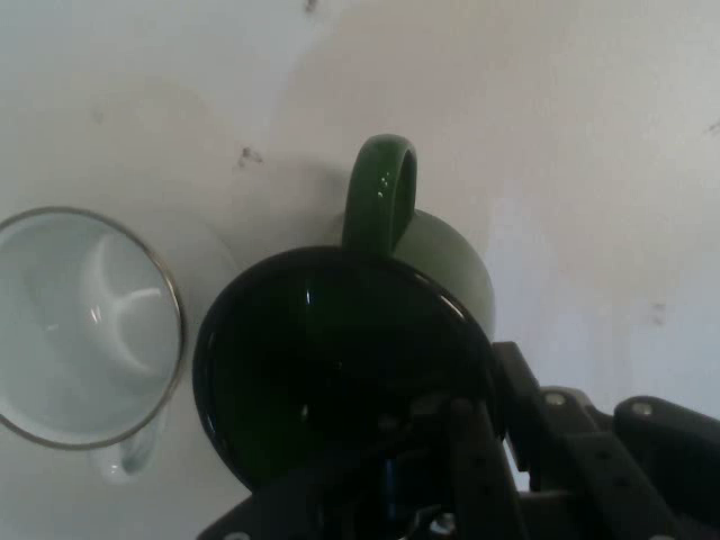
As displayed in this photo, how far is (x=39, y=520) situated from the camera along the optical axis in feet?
1.030

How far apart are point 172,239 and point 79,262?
0.039 metres

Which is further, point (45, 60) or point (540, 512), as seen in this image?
point (45, 60)

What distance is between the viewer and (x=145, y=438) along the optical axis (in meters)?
0.300

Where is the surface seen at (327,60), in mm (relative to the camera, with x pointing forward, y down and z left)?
(265, -81, 13)

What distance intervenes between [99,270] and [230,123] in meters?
0.083

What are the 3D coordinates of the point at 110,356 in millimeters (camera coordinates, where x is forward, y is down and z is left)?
(288, 37, 105)

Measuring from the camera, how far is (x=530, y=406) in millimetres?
140

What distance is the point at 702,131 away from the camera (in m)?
0.254

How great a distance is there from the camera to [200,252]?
28.2 cm

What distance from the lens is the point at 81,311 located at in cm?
28.6

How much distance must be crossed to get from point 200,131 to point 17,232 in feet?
0.257

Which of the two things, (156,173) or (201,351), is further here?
(156,173)

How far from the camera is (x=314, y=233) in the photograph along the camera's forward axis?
276 millimetres

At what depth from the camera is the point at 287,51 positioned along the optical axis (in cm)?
26.6

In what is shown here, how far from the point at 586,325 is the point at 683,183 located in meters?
0.065

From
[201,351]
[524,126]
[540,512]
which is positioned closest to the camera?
[540,512]

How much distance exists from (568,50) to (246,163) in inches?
5.14

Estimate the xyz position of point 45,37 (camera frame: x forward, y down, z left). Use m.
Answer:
(0.276, -0.093, 0.127)

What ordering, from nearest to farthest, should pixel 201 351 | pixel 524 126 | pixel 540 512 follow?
pixel 540 512, pixel 201 351, pixel 524 126

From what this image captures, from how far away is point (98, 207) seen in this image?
0.284 m

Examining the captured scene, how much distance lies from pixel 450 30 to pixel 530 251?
0.295 feet
